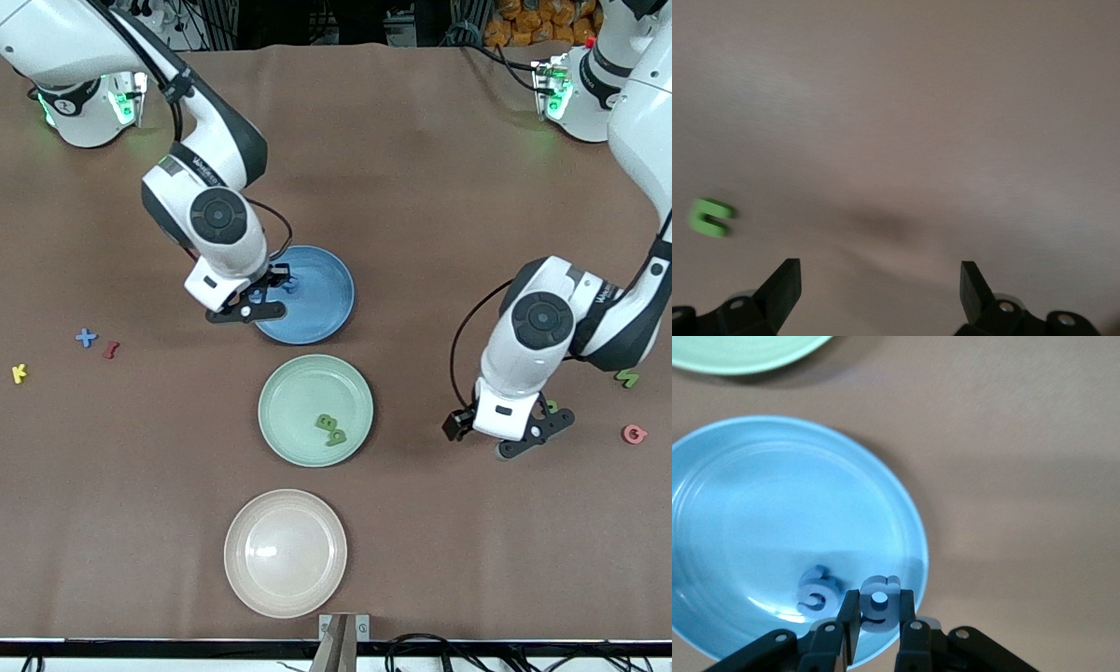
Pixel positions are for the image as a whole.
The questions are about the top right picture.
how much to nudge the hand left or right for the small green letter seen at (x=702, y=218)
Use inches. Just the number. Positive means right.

-5.3

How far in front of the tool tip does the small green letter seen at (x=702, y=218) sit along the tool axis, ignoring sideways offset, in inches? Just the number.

1.4

